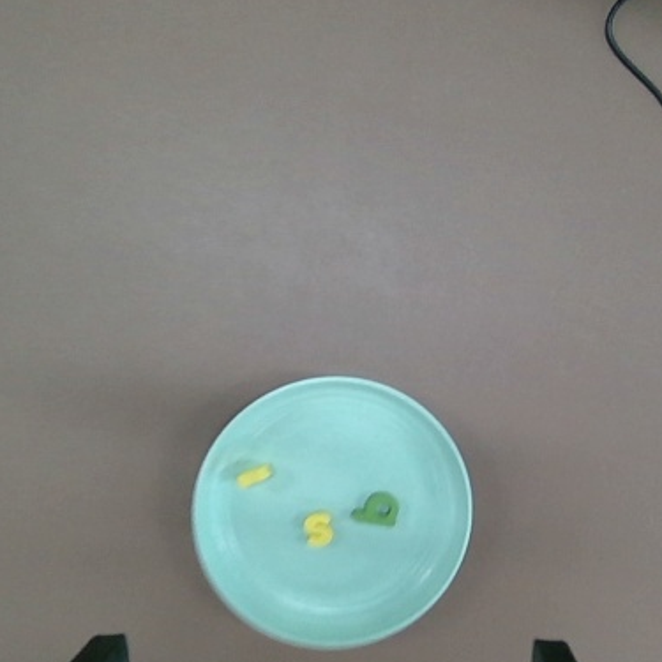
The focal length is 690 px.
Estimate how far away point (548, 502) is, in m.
0.53
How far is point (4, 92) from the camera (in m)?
0.46
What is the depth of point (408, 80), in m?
0.48
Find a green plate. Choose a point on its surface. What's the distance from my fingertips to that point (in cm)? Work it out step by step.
Where the fingertips would meet: at (337, 657), depth: about 16.4 cm
Green plate: at (339, 440), depth: about 50.3 cm
Forward = object depth - fingertip depth = 50.3 - 16.4 = 33.9 cm
Right of the fingertips: about -2.0 cm
Down from the fingertips: about -3.7 cm
Straight-line distance = sqrt(forward^2 + right^2 + down^2) = sqrt(33.9^2 + (-2.0)^2 + (-3.7)^2) = 34.2 cm
